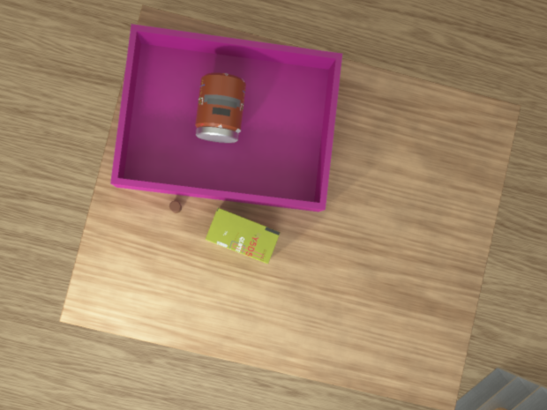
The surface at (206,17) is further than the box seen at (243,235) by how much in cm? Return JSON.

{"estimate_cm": 90.1}

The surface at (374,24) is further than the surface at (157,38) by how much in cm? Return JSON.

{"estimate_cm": 92.3}

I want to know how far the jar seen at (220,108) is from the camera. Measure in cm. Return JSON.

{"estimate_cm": 113.3}

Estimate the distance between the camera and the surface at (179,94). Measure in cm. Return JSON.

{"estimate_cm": 121.5}

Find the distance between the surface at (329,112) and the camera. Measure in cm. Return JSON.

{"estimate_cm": 117.5}

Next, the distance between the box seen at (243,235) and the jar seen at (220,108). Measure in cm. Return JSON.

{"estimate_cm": 23.9}

